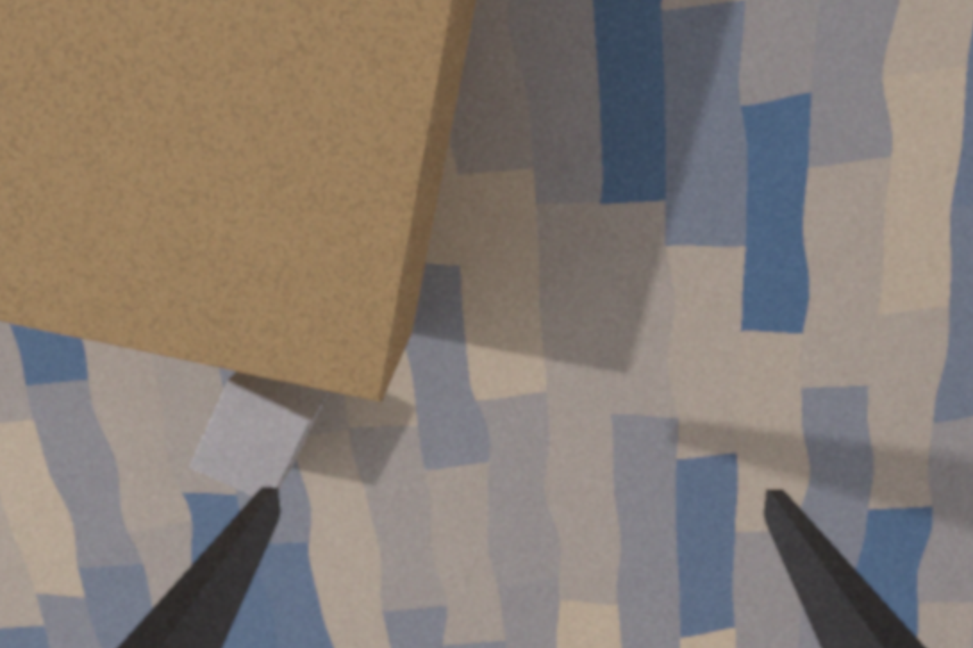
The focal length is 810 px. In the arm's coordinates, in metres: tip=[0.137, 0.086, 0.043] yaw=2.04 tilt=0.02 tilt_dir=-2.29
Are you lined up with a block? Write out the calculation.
Block: pixel (257, 431)
Where the gripper would land: (522, 368)
Offset right in the image ≈ -0.070 m
Offset up in the image ≈ -0.009 m
Image right, in the arm's axes = (cos(yaw), sin(yaw)) = (cos(2.04), sin(2.04)) = (-0.452, 0.892)
Image up, in the arm's axes = (-sin(yaw), cos(yaw)) = (-0.892, -0.452)
Move = offset right × image right + offset up × image up = -0.070 × (-0.452, 0.892) + (-0.009) × (-0.892, -0.452) = (0.040, -0.058) m
Target = tip + move = (0.137, 0.086) + (0.040, -0.058) = (0.177, 0.028) m
Length of the move = √(0.040² + (-0.058)²) = 0.070 m
Lined up (within 0.02 m)? 0.070 ≥ 0.02, so no
